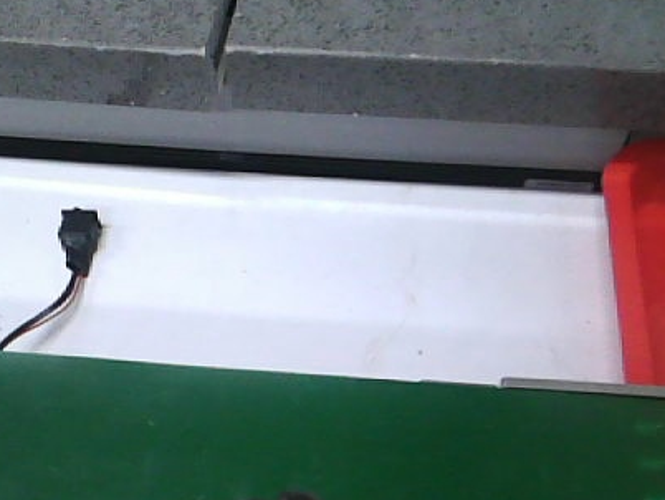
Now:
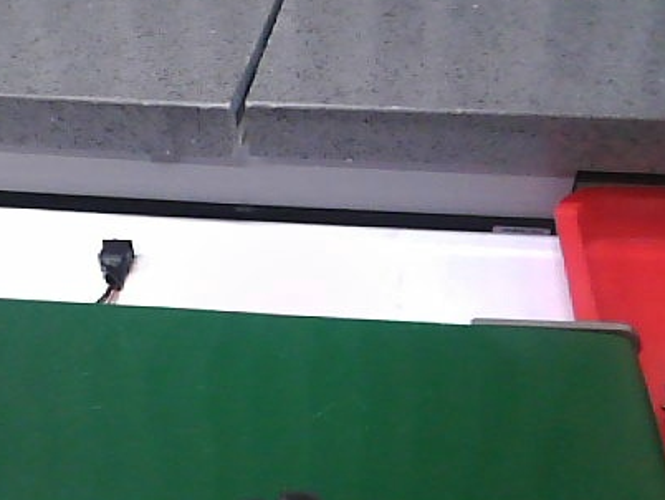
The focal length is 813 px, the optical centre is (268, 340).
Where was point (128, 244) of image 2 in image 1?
[92, 215]
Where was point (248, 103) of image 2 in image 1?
[229, 48]
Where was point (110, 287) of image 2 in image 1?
[74, 274]
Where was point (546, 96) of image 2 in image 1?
[606, 37]
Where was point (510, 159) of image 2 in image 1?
[554, 116]
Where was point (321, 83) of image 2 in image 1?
[320, 14]
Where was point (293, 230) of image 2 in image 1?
[288, 188]
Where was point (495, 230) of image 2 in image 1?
[528, 186]
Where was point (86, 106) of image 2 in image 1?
[26, 50]
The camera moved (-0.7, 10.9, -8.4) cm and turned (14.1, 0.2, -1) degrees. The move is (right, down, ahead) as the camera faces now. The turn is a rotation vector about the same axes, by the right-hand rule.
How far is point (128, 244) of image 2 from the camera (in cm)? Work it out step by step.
Same point in image 1: (92, 215)
Lens distortion: small
Corrected for the turn = (92, 215) rotated by (-14.1, -0.2, 1) degrees = (91, 413)
Shift in y = 413 - 244 = 169 px
Pixels from centre = 413 - 340 = 73 px
Depth = (focal length * move down - pixels from centre * move ahead) / shift = (813 * 10.9 - 73 * (-8.4)) / 169 = (8861.7 - (-613.2)) / 169 = 9474.9 / 169 = 56.1 cm
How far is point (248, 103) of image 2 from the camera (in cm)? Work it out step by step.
Same point in image 1: (229, 48)
Lens distortion: small
Corrected for the turn = (229, 48) rotated by (-14.1, -0.2, 1) degrees = (231, 259)
Shift in y = 259 - 103 = 156 px
Pixels from centre = 259 - 340 = -81 px
Depth = (focal length * move down - pixels from centre * move ahead) / shift = (813 * 10.9 - (-81) * (-8.4)) / 156 = (8861.7 - 680.4) / 156 = 8181.3 / 156 = 52.4 cm
